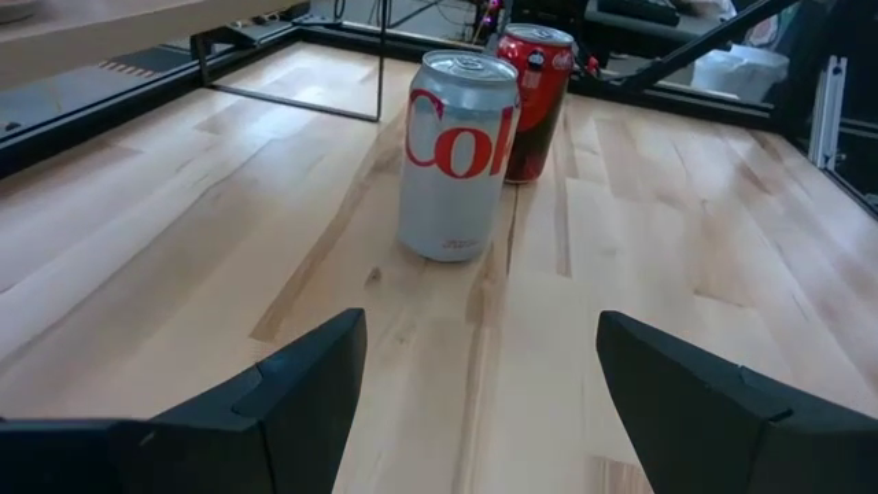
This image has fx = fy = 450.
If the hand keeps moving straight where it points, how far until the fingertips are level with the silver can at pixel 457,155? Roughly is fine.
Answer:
~6 in
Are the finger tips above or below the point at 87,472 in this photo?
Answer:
above
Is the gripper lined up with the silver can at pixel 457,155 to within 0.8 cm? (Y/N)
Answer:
N
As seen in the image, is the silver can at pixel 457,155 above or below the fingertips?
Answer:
above
